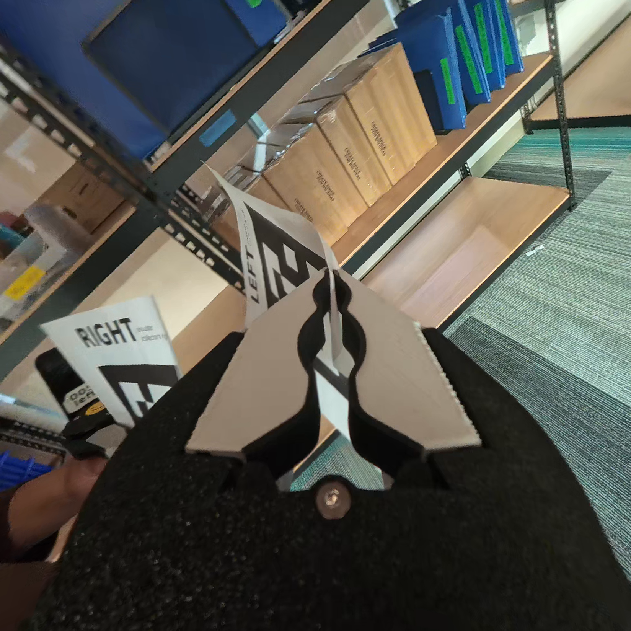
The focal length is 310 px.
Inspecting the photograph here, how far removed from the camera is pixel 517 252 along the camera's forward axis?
4.169 ft

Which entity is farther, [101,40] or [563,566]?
[101,40]

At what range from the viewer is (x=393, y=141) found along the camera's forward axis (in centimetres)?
95.6

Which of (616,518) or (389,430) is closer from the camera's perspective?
(389,430)

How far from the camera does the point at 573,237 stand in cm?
121.9

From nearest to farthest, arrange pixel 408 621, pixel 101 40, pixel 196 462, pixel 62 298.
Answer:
1. pixel 408 621
2. pixel 196 462
3. pixel 101 40
4. pixel 62 298

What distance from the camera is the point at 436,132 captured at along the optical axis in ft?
3.409

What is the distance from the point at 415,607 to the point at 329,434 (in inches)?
54.39

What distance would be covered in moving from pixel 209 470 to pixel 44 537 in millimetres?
492

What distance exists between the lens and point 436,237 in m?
1.591

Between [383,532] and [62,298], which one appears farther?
[62,298]

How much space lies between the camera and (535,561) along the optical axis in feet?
0.144

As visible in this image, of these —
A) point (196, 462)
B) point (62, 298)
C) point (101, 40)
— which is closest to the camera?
point (196, 462)

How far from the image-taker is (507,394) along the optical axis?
7.4 cm

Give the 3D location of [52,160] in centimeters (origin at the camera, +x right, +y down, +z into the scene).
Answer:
(-86.8, -52.4, 107.4)

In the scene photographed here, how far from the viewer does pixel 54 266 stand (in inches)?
27.46

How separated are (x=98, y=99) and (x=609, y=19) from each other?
270.1cm

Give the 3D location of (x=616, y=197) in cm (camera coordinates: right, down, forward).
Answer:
(128.1, -50.6, 119.1)

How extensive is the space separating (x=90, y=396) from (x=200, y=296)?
1.139 meters

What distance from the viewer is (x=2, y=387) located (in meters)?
1.360

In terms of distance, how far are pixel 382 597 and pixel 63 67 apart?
33.97 inches

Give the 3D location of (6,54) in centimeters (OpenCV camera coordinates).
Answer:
(-50.2, -43.1, 52.5)

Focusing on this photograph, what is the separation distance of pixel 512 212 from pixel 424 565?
1.692m
